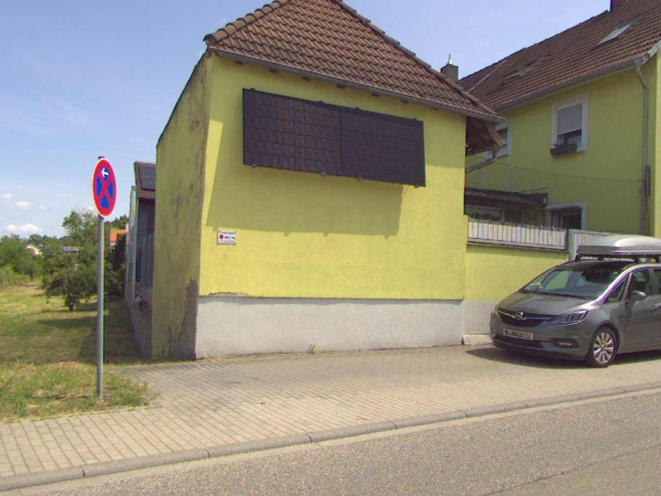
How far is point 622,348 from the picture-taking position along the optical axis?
11.3 m

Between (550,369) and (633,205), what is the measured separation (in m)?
7.67

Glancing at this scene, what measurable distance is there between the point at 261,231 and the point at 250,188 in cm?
66

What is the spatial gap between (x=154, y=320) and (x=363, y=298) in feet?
20.8

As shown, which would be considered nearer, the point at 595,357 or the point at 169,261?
the point at 595,357

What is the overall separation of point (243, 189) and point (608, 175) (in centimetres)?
1043

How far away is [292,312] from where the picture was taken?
9.62 meters

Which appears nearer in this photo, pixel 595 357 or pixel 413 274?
pixel 595 357

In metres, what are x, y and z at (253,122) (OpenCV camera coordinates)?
(-1.17, -1.81, 9.04)

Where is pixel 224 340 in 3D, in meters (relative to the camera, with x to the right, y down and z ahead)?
(-1.61, 1.34, 9.01)

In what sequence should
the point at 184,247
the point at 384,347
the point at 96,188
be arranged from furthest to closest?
the point at 384,347, the point at 184,247, the point at 96,188

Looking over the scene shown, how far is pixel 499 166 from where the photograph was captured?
1918 centimetres

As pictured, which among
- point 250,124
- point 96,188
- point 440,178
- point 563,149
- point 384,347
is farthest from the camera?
point 563,149

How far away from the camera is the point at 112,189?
6.38 metres

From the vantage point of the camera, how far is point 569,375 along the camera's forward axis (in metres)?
8.69

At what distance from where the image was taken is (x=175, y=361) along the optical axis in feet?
27.4

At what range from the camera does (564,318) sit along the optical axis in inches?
385

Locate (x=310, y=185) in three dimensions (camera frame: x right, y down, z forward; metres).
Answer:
(-0.34, -0.96, 9.78)

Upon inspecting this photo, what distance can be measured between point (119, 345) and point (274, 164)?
14232 mm

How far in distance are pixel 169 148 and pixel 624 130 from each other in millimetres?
10797

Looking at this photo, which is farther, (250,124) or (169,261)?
(169,261)

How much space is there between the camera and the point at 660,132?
14929mm

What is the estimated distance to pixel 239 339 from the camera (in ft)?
29.9
